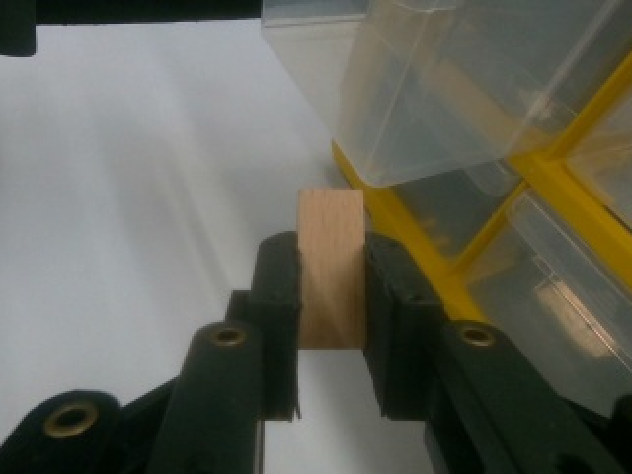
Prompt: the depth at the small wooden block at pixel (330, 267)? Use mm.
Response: 91 mm or so.

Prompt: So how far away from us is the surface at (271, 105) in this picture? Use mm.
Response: 378 mm, roughly.

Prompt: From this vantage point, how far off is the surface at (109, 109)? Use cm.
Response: It's about 33.0 cm away.

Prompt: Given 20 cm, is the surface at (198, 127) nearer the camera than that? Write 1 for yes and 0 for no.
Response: 0

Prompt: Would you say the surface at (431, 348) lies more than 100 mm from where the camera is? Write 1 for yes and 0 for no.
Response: 0

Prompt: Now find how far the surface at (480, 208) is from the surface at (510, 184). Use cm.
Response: That's roughly 3.3 cm.

